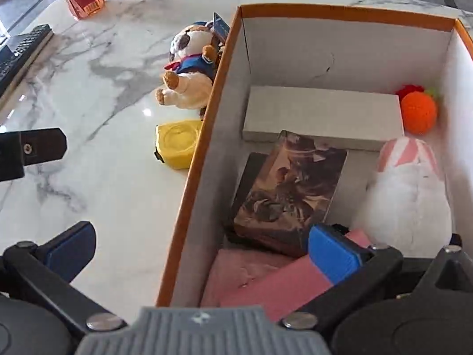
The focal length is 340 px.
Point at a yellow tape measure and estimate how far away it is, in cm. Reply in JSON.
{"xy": [179, 141], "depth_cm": 32.5}
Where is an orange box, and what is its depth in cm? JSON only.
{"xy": [337, 11], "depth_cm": 26.2}
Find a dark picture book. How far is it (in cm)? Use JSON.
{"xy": [294, 188], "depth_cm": 22.6}
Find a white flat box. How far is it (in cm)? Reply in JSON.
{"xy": [320, 118], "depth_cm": 29.1}
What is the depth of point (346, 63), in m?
0.301
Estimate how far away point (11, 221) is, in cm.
33.3
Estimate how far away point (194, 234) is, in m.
0.185
